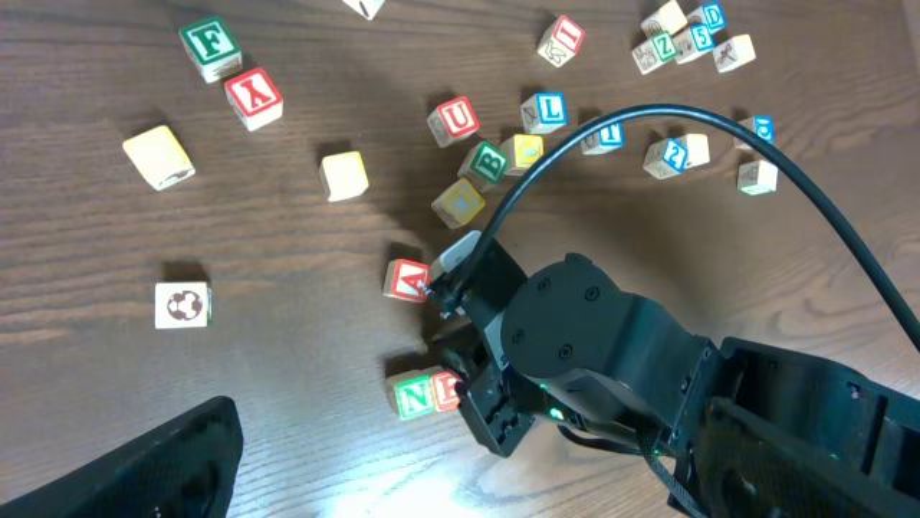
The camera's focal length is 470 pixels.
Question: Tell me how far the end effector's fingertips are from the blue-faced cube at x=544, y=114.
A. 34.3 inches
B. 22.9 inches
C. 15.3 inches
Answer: C

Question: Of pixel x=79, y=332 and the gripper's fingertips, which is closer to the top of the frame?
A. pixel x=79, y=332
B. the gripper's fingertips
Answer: A

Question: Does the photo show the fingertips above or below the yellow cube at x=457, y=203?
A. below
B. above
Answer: A

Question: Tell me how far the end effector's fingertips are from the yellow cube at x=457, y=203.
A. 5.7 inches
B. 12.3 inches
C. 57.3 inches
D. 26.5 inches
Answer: B

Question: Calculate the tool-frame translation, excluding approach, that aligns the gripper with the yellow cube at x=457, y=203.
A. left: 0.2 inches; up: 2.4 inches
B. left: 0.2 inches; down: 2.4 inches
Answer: B

